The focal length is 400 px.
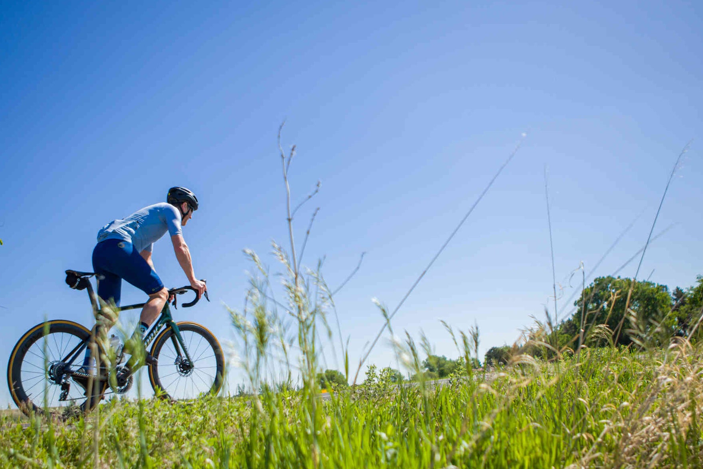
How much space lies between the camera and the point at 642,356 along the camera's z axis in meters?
3.96

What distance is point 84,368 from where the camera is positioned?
4421 mm

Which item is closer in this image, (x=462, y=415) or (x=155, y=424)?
(x=462, y=415)

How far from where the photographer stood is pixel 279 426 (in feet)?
5.84

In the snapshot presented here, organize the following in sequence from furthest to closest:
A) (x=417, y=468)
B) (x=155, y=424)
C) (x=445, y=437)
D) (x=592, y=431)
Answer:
(x=155, y=424) → (x=592, y=431) → (x=445, y=437) → (x=417, y=468)

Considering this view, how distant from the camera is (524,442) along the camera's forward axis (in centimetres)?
180

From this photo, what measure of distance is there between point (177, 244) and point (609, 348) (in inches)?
196

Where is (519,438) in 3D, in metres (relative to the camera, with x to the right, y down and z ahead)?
(0.75, 0.93, 1.83)

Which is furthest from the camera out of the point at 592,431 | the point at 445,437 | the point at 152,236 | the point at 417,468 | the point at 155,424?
the point at 152,236

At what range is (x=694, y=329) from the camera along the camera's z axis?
90.0 inches

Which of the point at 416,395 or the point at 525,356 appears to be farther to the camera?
the point at 416,395

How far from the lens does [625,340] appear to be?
32.4 meters

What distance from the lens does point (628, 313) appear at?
212cm

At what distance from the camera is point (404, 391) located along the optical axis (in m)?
3.17

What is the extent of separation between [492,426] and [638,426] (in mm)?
706

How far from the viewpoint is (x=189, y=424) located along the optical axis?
2847 mm

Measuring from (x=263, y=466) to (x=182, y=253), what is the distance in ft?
13.1

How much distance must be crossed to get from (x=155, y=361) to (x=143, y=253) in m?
1.49

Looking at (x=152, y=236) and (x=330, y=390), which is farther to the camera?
(x=152, y=236)

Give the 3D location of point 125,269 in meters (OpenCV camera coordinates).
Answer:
(-2.77, 0.45, 4.65)

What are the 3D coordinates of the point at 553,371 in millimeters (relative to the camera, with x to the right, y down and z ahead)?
(1686, 1171, 3450)

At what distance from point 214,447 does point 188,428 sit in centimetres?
61

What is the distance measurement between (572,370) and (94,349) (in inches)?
128
